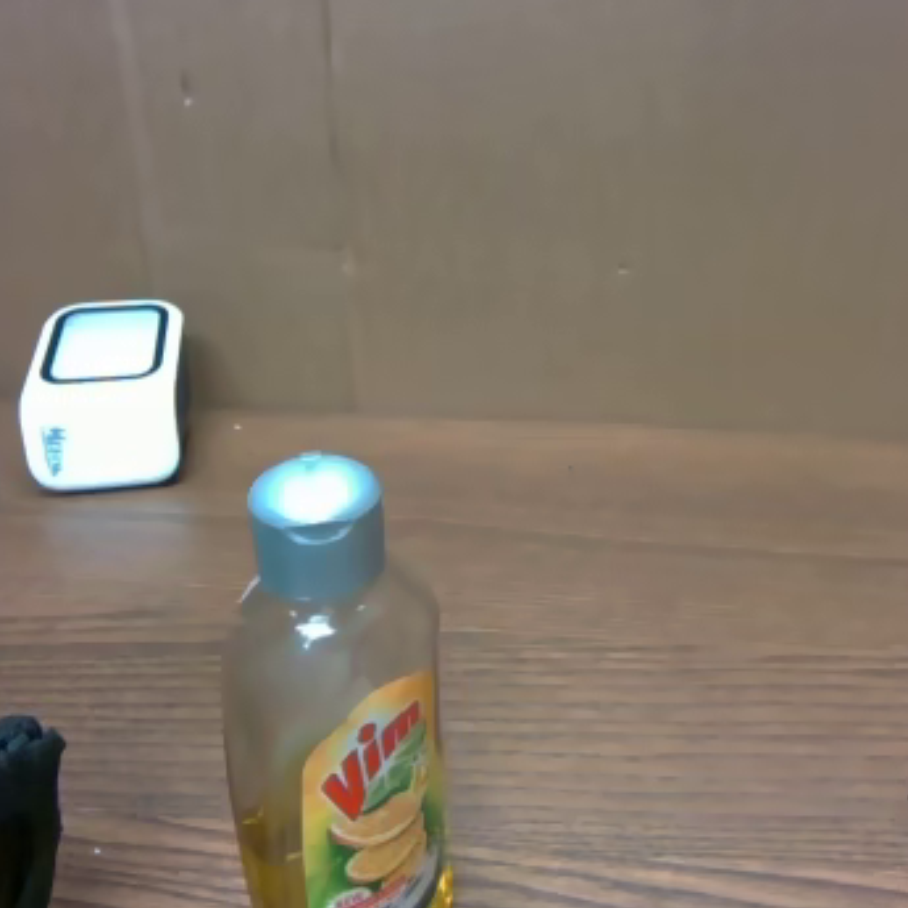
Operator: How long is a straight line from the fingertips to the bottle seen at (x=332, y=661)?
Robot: Approx. 11.8 centimetres
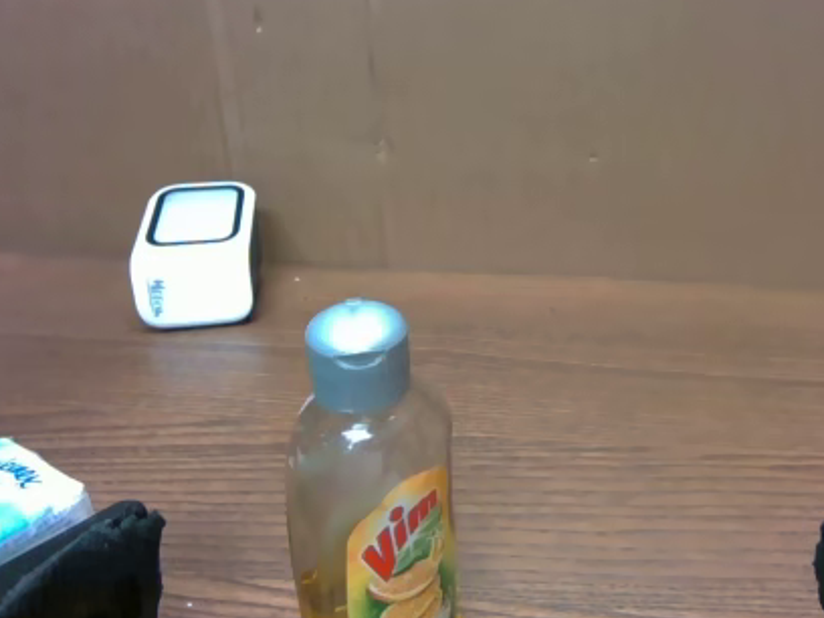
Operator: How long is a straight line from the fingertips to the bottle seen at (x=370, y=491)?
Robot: Approx. 12.1 centimetres
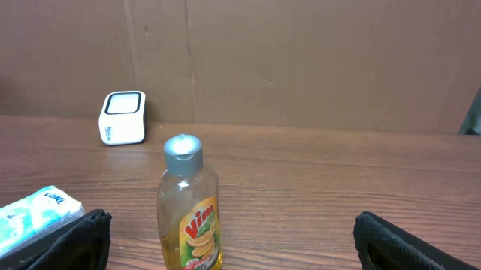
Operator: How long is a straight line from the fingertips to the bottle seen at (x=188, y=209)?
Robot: Approx. 12.3 centimetres
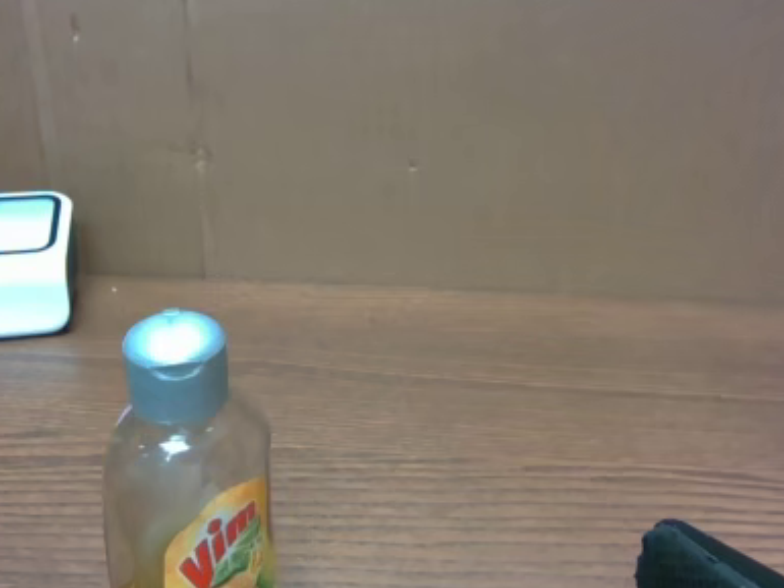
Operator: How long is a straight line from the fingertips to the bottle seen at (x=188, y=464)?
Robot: Approx. 11.7 centimetres
